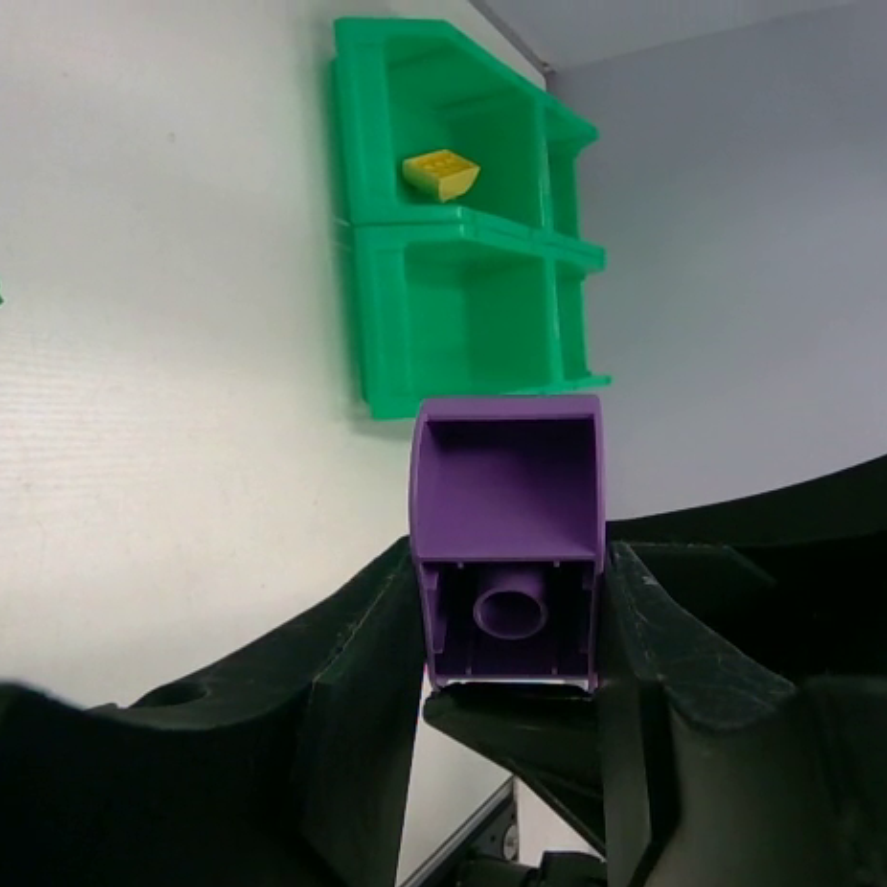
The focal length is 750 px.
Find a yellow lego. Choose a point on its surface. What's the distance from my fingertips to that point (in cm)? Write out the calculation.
Where the fingertips would meet: at (507, 556), depth ≈ 14.9 cm
Yellow lego: at (441, 173), depth ≈ 53.6 cm
Forward = object depth − fingertip depth = 53.6 − 14.9 = 38.7 cm
Right of the fingertips ≈ -6.1 cm
Down from the fingertips ≈ -23.1 cm
Straight-line distance = √(forward² + right² + down²) = √(38.7² + (-6.1)² + (-23.1)²) = 45.5 cm
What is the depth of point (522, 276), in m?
0.59
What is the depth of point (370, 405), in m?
0.47
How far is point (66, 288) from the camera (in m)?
0.31
